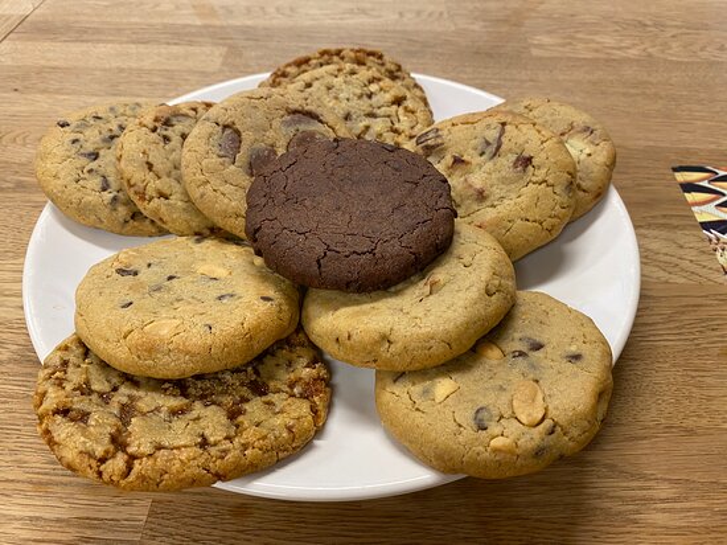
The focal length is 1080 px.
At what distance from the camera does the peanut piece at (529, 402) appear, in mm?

It's 396 millimetres away.

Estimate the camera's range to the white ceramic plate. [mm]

That's 422 millimetres.

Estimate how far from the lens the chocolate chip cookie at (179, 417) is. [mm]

I'd say 406 millimetres.

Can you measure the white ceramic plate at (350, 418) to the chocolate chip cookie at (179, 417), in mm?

Looks like 66 millimetres.

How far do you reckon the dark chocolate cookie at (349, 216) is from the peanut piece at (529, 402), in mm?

About 102 millimetres.

